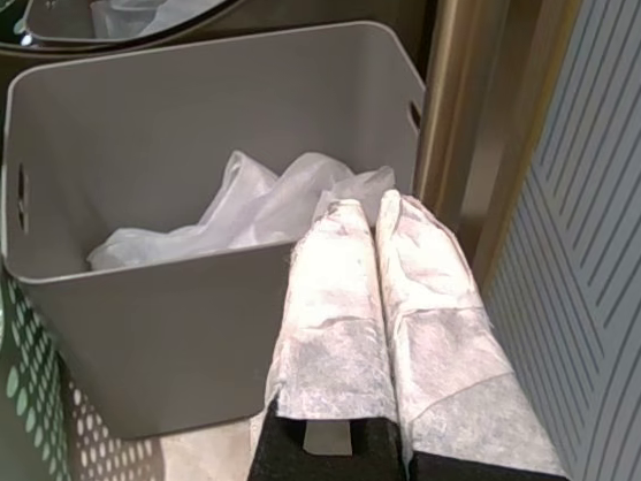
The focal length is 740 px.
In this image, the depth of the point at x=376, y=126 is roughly 78.1 centimeters.
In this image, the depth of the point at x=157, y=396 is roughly 68.8 centimeters.
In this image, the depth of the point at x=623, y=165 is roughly 30.3 centimeters.
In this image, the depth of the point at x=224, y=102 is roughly 75.3 centimeters.
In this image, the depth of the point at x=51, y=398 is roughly 63.5 centimeters.
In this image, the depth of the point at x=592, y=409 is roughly 34.9 centimeters.
